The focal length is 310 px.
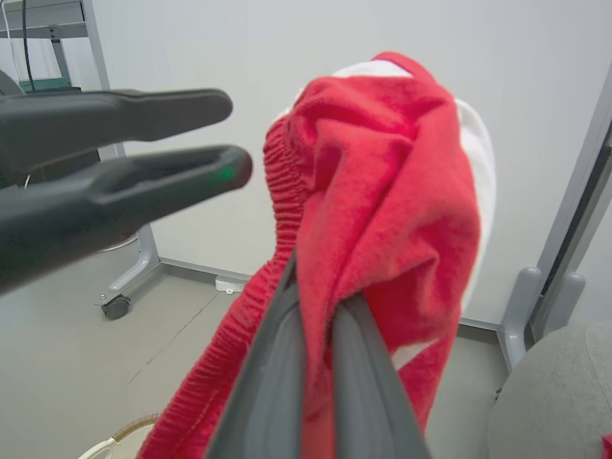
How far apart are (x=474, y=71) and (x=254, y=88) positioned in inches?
15.67

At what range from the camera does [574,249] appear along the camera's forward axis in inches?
21.92

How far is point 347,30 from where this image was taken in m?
0.517

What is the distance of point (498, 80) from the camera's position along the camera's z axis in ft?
1.568

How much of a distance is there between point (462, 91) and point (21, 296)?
1234 millimetres

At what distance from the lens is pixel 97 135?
8.6 cm

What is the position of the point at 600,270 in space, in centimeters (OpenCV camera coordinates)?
(56.9, 8.0, 55.7)

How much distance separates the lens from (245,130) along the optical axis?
2.173 ft

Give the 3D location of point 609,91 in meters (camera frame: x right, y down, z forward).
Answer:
(0.466, -0.213, 0.433)

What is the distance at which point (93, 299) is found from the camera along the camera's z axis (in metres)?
0.899

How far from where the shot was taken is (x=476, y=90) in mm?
494

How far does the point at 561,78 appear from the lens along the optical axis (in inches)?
17.60

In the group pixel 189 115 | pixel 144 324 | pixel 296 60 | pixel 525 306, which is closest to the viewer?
pixel 189 115

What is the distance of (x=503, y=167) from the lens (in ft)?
1.748

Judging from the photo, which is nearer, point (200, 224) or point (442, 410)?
point (442, 410)

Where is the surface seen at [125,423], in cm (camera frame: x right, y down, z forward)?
(-33.8, 36.3, 58.4)

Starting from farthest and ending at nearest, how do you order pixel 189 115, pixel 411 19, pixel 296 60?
pixel 296 60 → pixel 411 19 → pixel 189 115

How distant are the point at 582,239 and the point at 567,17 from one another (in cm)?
37.9

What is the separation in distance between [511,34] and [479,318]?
0.566 m

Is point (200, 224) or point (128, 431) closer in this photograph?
point (128, 431)

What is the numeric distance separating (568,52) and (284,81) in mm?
464

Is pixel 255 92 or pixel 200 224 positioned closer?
pixel 255 92

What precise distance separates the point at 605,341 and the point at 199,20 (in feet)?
2.607
